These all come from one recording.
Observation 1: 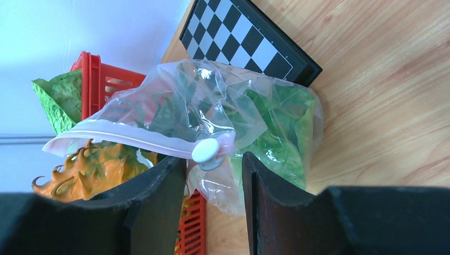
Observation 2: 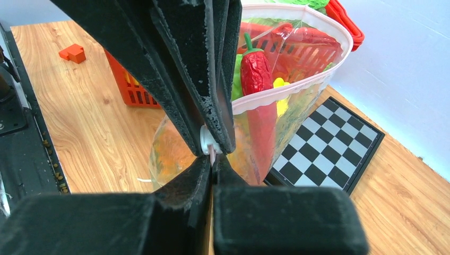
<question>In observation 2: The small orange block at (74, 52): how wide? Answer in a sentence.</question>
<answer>The width of the small orange block at (74, 52) is 5.0 cm.</answer>
